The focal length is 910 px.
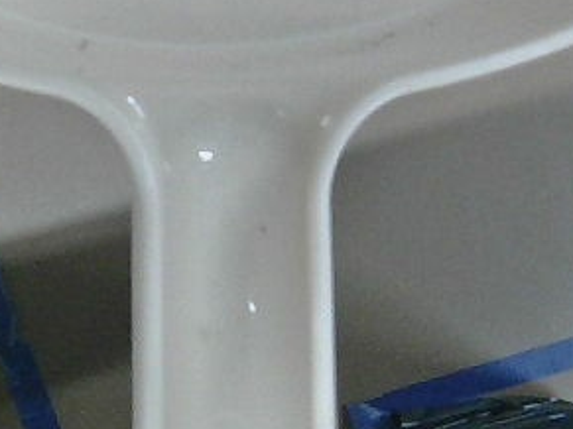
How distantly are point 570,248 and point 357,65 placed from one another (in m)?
0.113

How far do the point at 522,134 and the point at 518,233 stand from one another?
0.088 feet

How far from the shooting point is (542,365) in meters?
0.269

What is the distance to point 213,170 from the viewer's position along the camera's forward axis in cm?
15.0

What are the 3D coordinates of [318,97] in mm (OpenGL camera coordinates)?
(5, 19, -154)

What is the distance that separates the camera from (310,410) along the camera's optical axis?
0.144 m

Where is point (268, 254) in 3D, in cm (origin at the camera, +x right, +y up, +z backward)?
(-0.3, -0.6, -14.8)

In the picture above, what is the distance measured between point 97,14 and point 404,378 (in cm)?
13.2

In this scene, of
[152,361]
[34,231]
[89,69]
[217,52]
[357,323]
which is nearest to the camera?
[152,361]

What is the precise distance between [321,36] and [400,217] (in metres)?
0.069

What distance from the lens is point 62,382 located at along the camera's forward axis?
0.802 ft

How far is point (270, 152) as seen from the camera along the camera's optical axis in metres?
0.151

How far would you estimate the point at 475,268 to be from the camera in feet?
0.847

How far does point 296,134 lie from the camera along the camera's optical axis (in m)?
0.152

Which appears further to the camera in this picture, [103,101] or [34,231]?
[34,231]

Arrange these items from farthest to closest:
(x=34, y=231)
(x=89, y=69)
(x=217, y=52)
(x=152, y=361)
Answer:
(x=34, y=231) > (x=217, y=52) > (x=89, y=69) > (x=152, y=361)

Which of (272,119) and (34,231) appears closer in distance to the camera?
(272,119)

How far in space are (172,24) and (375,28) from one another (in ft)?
0.142

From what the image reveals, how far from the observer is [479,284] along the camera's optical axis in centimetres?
25.9

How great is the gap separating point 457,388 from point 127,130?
0.492 ft

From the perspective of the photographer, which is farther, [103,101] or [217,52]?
[217,52]

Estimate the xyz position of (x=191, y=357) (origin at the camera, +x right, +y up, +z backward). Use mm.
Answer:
(-15, -23, -143)

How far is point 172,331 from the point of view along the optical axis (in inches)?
5.68
